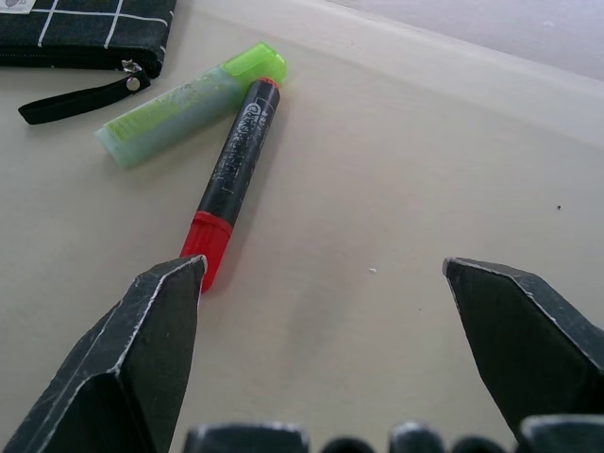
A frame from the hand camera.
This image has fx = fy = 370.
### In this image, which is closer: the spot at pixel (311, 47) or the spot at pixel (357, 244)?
the spot at pixel (357, 244)

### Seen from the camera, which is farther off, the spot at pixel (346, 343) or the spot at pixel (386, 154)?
the spot at pixel (386, 154)

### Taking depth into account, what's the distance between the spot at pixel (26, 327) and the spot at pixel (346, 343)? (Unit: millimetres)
128 millimetres

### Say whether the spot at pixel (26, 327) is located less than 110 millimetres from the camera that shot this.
nope

